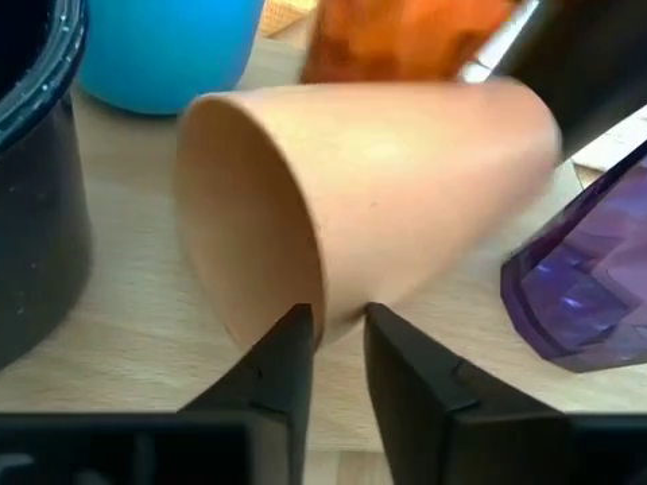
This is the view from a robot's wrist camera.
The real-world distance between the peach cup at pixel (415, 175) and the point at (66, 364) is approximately 0.113 meters.
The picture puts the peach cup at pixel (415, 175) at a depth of 0.115 meters.
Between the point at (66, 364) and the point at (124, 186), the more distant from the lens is the point at (124, 186).
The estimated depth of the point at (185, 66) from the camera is 0.152 meters.
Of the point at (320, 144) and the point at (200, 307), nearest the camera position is the point at (320, 144).
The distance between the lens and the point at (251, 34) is 0.167 meters.
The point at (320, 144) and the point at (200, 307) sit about 0.076 meters from each other.
